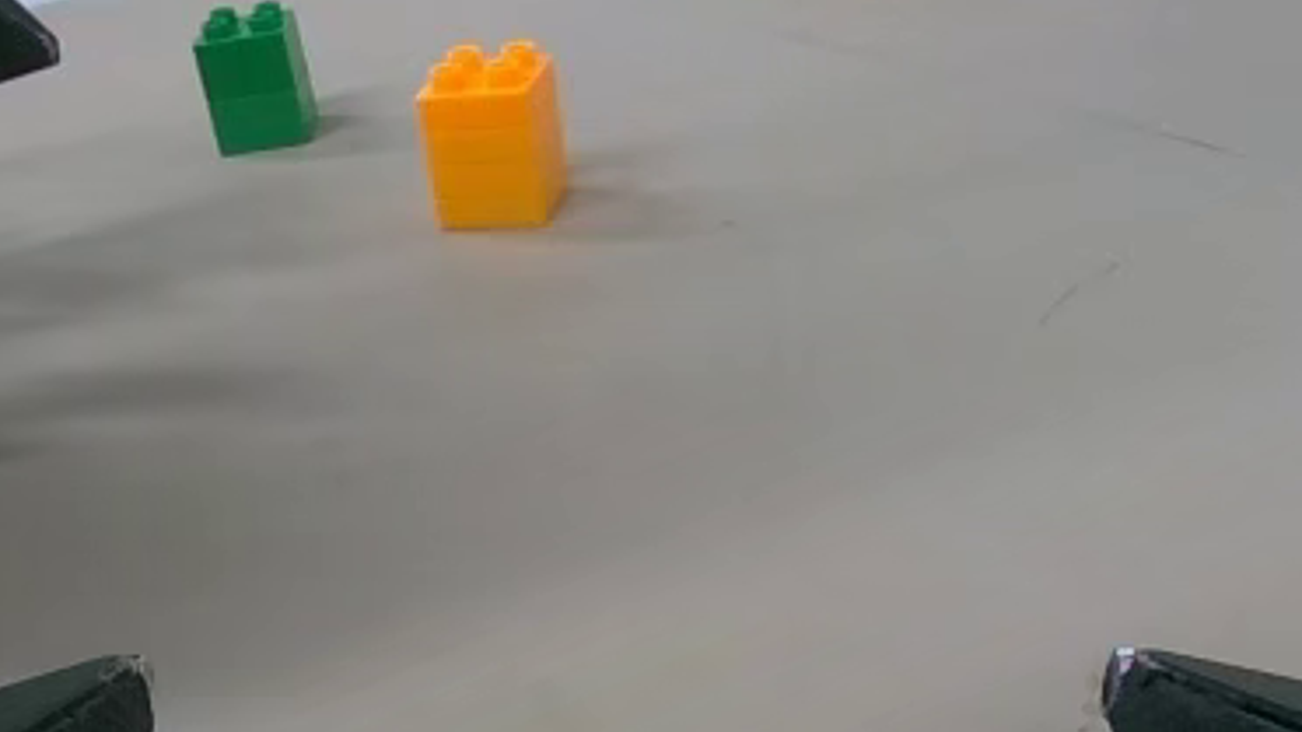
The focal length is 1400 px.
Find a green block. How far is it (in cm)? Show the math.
Position in the image: (250, 57)
Opposite edges: (243, 18), (269, 148)
Span in the image = sqrt((269 - 243)**2 + (148 - 18)**2) = 133 px
Physical span ~ 4.1 cm
Distance = focal length * physical span / span in the image = 1400 * 4.1 / 133 = 43.2 cm
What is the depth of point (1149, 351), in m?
0.264
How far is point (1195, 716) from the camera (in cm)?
8.9
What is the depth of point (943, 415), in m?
0.257
